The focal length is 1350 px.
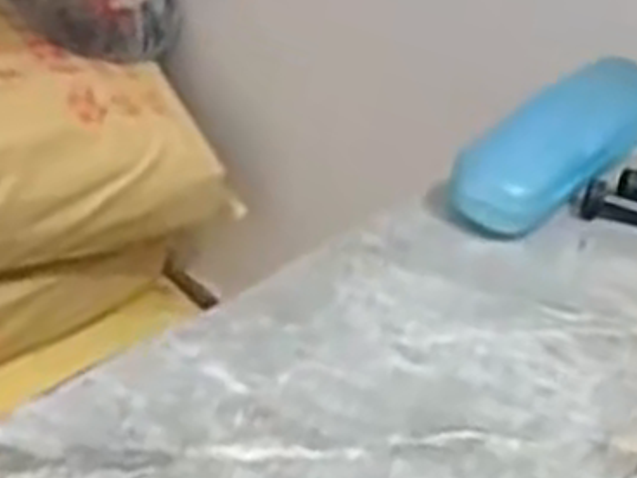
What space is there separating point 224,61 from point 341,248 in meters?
0.818

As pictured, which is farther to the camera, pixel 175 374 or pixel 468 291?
pixel 468 291

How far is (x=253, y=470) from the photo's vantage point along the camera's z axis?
51.9 centimetres

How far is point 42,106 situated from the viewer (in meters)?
1.287

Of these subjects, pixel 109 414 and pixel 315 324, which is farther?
pixel 315 324

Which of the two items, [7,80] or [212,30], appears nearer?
[7,80]

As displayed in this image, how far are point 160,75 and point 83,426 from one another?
933 mm

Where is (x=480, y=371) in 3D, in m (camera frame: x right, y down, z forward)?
(0.068, 0.056, 0.573)

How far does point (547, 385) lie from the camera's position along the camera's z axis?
1.871 ft

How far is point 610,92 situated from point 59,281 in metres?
0.841

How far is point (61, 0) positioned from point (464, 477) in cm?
96.6

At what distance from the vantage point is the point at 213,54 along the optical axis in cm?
142.2

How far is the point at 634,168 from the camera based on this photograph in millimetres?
681

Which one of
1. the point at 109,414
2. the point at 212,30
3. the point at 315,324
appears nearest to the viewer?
the point at 109,414

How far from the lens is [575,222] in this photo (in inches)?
26.08

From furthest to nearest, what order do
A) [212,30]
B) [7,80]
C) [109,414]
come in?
[212,30] → [7,80] → [109,414]

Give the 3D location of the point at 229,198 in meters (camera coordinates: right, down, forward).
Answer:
(-0.092, -0.042, 1.385)

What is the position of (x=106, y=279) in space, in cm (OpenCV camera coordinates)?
(-23.1, 4.4, 147.2)

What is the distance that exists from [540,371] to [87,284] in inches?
36.42

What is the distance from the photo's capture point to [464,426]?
1.793ft

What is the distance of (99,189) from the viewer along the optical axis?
1289mm

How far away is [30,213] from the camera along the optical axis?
4.079 ft
